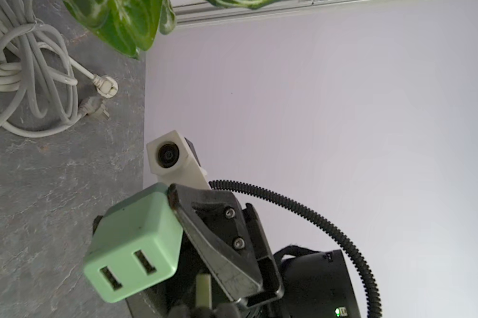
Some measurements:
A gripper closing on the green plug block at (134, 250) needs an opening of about 44mm.
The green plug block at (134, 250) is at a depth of 131mm.
